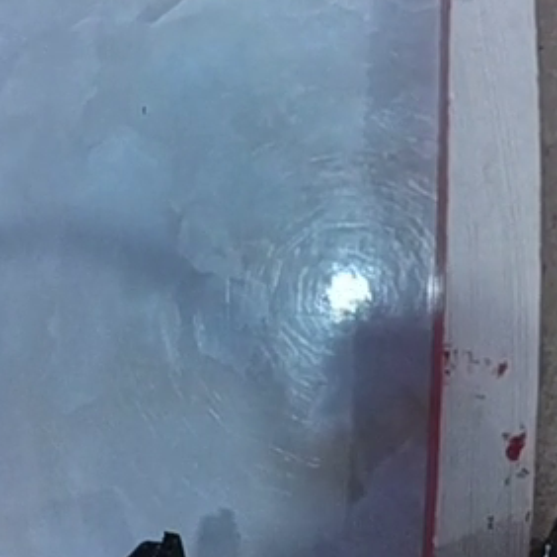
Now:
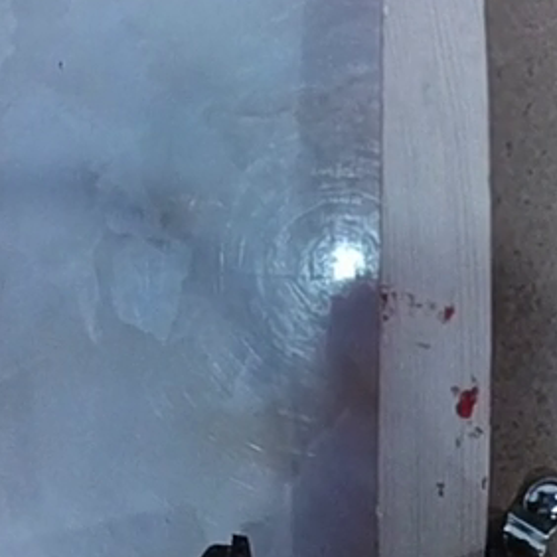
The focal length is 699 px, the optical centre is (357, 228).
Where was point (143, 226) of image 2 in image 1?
[224, 266]
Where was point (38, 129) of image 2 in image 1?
[122, 170]
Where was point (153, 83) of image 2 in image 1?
[234, 133]
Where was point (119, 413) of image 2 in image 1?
[196, 438]
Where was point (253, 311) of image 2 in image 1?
[327, 347]
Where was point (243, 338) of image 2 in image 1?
[317, 372]
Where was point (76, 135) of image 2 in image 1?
[159, 178]
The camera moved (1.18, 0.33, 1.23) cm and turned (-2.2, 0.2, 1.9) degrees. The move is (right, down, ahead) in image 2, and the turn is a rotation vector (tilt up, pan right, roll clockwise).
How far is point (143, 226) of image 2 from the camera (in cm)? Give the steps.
Match in image 1: (224, 266)
Lens distortion: too large to triangulate
Depth ≈ 11.7 cm
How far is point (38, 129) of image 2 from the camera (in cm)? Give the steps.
Match in image 1: (122, 170)
Lens distortion: too large to triangulate
Depth ≈ 12.0 cm
